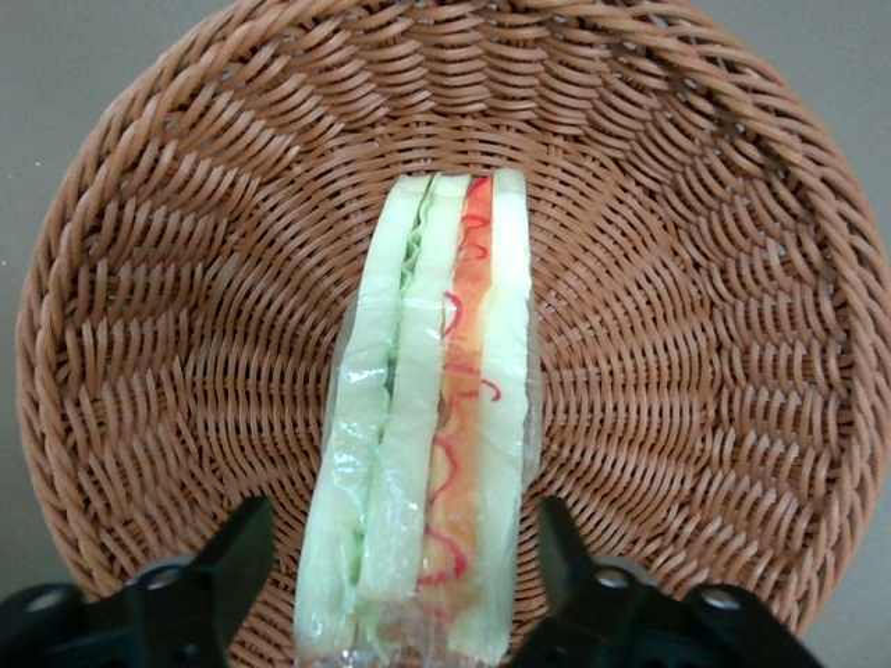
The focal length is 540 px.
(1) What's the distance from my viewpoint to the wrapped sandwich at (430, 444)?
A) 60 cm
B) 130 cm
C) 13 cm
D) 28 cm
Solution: C
